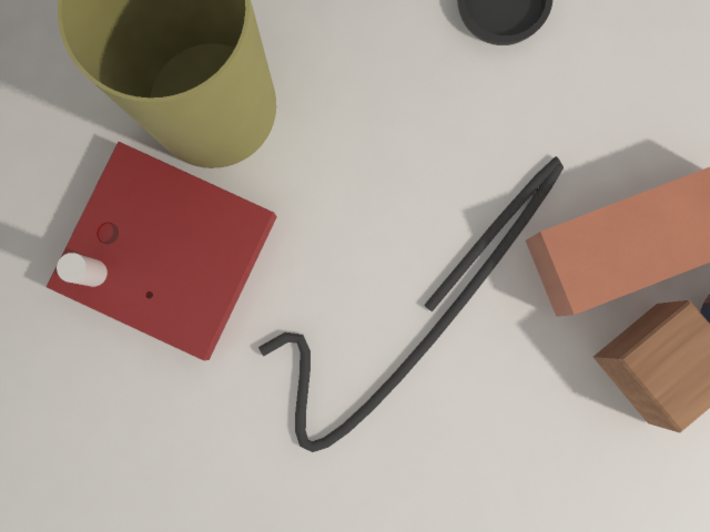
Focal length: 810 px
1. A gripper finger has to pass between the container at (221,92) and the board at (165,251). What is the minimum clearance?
0.6 cm
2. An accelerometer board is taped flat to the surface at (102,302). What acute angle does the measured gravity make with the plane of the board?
90 degrees
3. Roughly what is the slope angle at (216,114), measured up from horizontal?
89 degrees
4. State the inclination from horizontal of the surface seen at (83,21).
89 degrees
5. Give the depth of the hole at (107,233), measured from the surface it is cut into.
0.4 cm
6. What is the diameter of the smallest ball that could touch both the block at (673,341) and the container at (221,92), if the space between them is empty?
22.5 cm
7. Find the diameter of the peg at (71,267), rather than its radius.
1.5 cm
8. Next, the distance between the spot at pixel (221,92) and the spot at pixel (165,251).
12.9 cm
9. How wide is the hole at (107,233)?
1.2 cm
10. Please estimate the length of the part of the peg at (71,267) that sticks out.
3.5 cm
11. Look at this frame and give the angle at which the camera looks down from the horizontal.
85 degrees
